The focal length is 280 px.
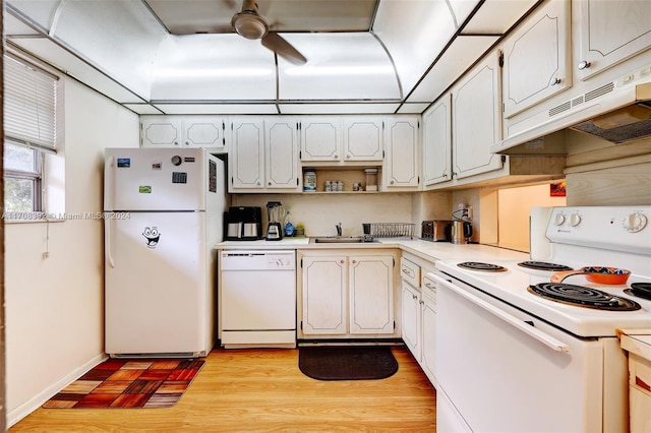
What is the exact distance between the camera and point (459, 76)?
2.05 meters

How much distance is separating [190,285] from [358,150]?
1.97 metres

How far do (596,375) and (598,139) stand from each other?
1.13m

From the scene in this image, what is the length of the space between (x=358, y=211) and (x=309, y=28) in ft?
5.88

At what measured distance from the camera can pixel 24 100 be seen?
1.73m

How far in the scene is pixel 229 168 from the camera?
278 centimetres

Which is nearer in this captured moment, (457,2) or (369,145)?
(457,2)

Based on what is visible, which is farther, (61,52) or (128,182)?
(128,182)

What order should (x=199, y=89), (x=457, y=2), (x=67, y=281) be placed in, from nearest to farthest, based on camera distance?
1. (x=457, y=2)
2. (x=67, y=281)
3. (x=199, y=89)

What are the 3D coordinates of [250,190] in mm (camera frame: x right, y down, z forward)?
(-758, -263, 2809)

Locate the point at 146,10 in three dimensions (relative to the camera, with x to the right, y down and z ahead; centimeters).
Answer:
(-119, -137, 184)

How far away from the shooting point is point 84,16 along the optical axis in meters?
1.66

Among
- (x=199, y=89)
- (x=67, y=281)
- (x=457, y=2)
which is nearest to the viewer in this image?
(x=457, y=2)

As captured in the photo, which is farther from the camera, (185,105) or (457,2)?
(185,105)

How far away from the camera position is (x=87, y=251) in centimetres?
215

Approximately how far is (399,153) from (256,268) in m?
1.78

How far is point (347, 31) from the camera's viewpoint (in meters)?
2.05

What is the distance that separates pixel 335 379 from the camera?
78.4 inches

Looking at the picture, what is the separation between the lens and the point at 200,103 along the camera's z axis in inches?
97.9

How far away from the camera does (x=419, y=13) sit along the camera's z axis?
174cm

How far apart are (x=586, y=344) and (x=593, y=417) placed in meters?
0.17

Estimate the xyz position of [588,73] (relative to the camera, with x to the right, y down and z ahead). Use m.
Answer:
(1.03, -0.56, 1.09)

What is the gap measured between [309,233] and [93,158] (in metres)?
2.01
